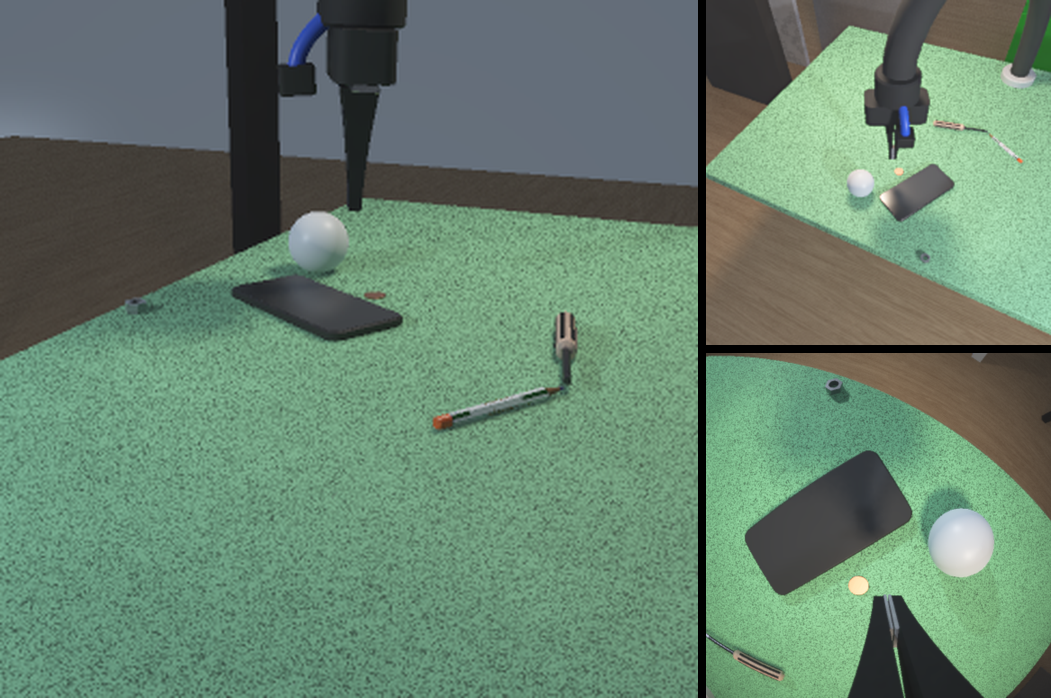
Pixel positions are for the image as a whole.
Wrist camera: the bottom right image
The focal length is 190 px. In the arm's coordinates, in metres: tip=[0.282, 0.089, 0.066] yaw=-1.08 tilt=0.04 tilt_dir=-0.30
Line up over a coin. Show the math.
Coin: at (858, 585)
Where the gripper would land: (877, 567)
Gap right in the picture: about -0.018 m
Gap up in the picture: about -0.017 m
Picture right, in the arm's axes = (cos(yaw), sin(yaw)) = (cos(-1.08), sin(-1.08)) = (0.471, -0.882)
Picture up, in the arm's axes = (-sin(yaw), cos(yaw)) = (0.882, 0.471)
Move = gap right * picture right + gap up * picture up = -0.018 * (0.471, -0.882) + (-0.017) * (0.882, 0.471) = (-0.023, 0.008) m
Goal = tip + move = (0.282, 0.089) + (-0.023, 0.008) = (0.259, 0.097) m
Length of the move = sqrt((-0.023)^2 + 0.008^2) = 0.024 m
Lined up before moving (within 0.02 m)? 0.024 >= 0.02, so no
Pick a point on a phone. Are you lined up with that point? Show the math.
Phone: at (828, 522)
Where the gripper would land: (877, 567)
Gap right in the picture: about -0.044 m
Gap up in the picture: about 0.041 m
Picture right, in the arm's axes = (cos(yaw), sin(yaw)) = (cos(-1.08), sin(-1.08)) = (0.471, -0.882)
Picture up, in the arm's axes = (-sin(yaw), cos(yaw)) = (0.882, 0.471)
Move = gap right * picture right + gap up * picture up = -0.044 * (0.471, -0.882) + 0.041 * (0.882, 0.471) = (0.015, 0.058) m
Goal = tip + move = (0.282, 0.089) + (0.015, 0.058) = (0.297, 0.147) m
Length of the move = sqrt(0.015^2 + 0.058^2) = 0.060 m
Lined up (within 0.02 m)? 0.060 >= 0.02, so no
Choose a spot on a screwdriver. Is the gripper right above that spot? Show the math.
Screwdriver: at (751, 661)
Where the gripper would land: (877, 567)
Gap right in the picture: about -0.158 m
Gap up in the picture: about -0.137 m
Picture right, in the arm's axes = (cos(yaw), sin(yaw)) = (cos(-1.08), sin(-1.08)) = (0.471, -0.882)
Picture up, in the arm's axes = (-sin(yaw), cos(yaw)) = (0.882, 0.471)
Move = gap right * picture right + gap up * picture up = -0.158 * (0.471, -0.882) + (-0.137) * (0.882, 0.471) = (-0.195, 0.075) m
Goal = tip + move = (0.282, 0.089) + (-0.195, 0.075) = (0.087, 0.164) m
Length of the move = sqrt((-0.195)^2 + 0.075^2) = 0.209 m
Lined up (within 0.02 m)? 0.209 >= 0.02, so no
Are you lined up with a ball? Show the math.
Ball: at (961, 542)
Where the gripper would land: (877, 567)
Gap right in the picture: about 0.054 m
Gap up in the picture: about 0.030 m
Picture right, in the arm's axes = (cos(yaw), sin(yaw)) = (cos(-1.08), sin(-1.08)) = (0.471, -0.882)
Picture up, in the arm's axes = (-sin(yaw), cos(yaw)) = (0.882, 0.471)
Move = gap right * picture right + gap up * picture up = 0.054 * (0.471, -0.882) + 0.030 * (0.882, 0.471) = (0.052, -0.033) m
Goal = tip + move = (0.282, 0.089) + (0.052, -0.033) = (0.334, 0.056) m
Length of the move = sqrt(0.052^2 + (-0.033)^2) = 0.062 m
Lined up (within 0.02 m)? 0.062 >= 0.02, so no
